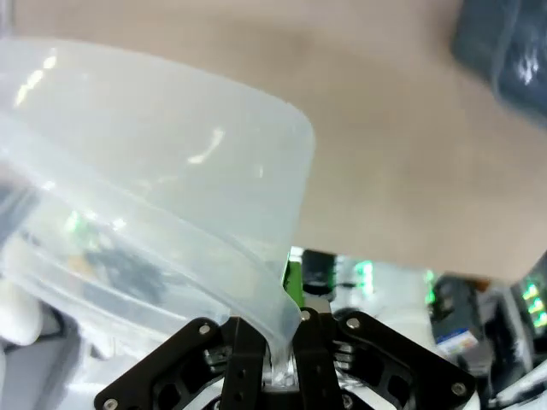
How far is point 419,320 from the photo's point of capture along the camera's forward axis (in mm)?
488

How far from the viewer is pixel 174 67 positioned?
31.6cm

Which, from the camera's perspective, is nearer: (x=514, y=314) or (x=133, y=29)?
(x=133, y=29)

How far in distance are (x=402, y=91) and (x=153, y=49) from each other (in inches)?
11.09

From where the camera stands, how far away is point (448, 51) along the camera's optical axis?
256 millimetres

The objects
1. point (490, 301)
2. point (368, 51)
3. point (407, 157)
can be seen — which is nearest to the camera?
point (368, 51)

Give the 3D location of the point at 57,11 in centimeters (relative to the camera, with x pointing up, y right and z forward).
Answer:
(26.3, -28.4, 27.2)

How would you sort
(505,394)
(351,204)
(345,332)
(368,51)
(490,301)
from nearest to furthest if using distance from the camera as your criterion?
(345,332)
(368,51)
(351,204)
(505,394)
(490,301)

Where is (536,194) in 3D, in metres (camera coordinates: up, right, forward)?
(0.025, 0.375, 0.331)

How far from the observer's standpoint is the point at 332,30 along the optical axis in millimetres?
269

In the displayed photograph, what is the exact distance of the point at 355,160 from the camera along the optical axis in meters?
0.36

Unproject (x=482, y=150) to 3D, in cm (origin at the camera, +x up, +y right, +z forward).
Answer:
(7.4, 25.4, 31.5)

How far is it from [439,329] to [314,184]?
155.9cm

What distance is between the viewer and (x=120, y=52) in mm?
309

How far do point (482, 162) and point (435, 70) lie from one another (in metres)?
0.14

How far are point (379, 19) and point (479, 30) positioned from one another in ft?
0.34

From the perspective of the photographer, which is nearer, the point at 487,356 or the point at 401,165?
the point at 401,165

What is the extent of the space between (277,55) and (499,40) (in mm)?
229

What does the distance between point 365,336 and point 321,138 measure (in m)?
0.28

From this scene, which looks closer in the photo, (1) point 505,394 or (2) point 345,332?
(2) point 345,332

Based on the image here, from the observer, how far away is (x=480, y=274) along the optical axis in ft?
1.46

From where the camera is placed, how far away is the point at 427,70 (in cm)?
27.4

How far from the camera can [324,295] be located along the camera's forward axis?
61.5cm
